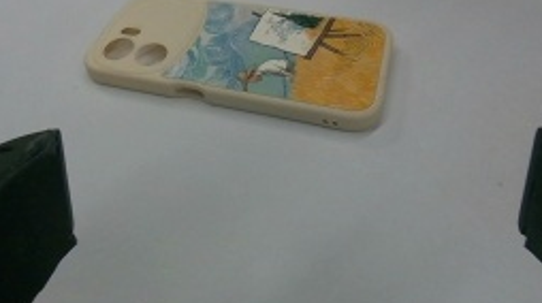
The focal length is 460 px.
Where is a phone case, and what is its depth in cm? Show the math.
Position in the image: (265, 60)
Opposite edges: (100, 36), (385, 80)
Apparent size = √((385 - 100)² + (80 - 36)²) = 288 px
Real size ≈ 16.7 cm
Depth = focal length × real size / apparent size = 460 × 16.7 / 288 = 26.7 cm
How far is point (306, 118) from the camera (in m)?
0.235
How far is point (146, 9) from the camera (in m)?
0.295
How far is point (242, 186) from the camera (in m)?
0.212
